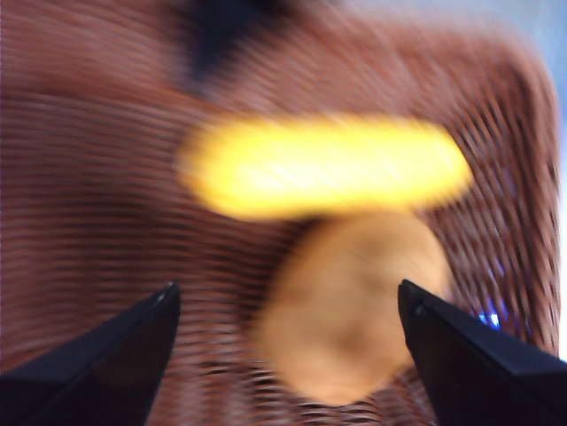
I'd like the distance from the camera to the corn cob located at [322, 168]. 6.6 inches
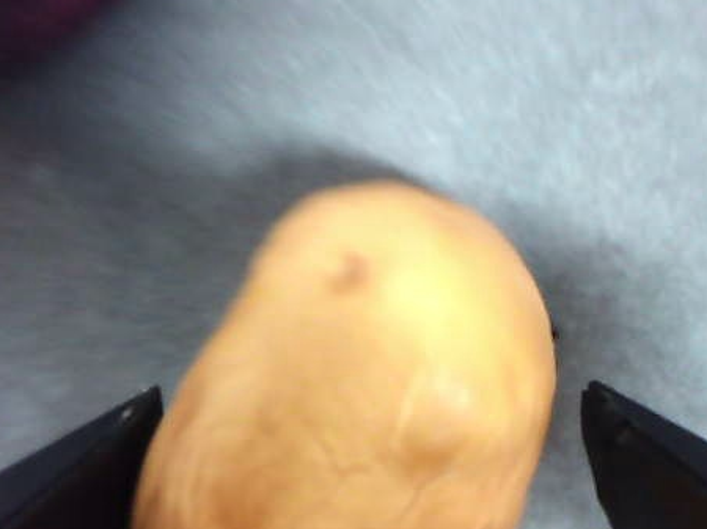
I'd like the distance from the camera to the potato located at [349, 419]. 3.8 inches
